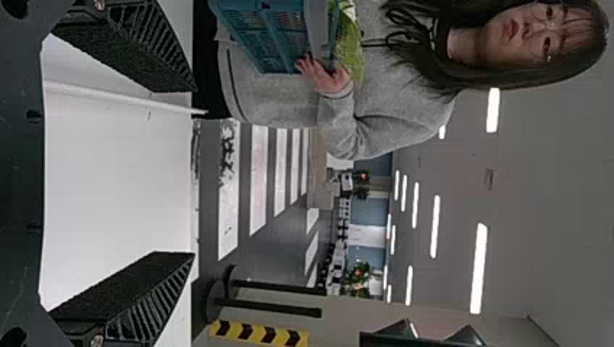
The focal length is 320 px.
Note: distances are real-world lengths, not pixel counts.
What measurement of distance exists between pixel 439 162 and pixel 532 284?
3780 mm

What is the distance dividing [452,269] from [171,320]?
5.30 meters

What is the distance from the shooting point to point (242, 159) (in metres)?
3.01

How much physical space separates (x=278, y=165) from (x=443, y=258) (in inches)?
138.04

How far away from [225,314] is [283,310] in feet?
1.87

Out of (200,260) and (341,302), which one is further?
(341,302)

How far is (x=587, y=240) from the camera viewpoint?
2.16 meters

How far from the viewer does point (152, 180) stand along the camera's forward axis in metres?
0.57

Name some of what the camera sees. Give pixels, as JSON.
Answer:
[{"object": "crate", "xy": [268, 36]}]

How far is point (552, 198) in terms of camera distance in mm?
2582

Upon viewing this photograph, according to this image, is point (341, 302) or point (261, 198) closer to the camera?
point (341, 302)

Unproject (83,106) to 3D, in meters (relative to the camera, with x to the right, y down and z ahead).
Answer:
(-0.306, -0.090, 0.426)

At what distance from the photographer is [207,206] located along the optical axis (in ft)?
7.78

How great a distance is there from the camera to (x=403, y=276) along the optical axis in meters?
9.34

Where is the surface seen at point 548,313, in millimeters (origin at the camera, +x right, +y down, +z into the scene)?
(1972, 1159, 2547)

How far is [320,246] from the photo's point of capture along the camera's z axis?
9.84m

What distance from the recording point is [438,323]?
268.0 cm

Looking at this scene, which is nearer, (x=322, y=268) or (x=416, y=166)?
(x=416, y=166)
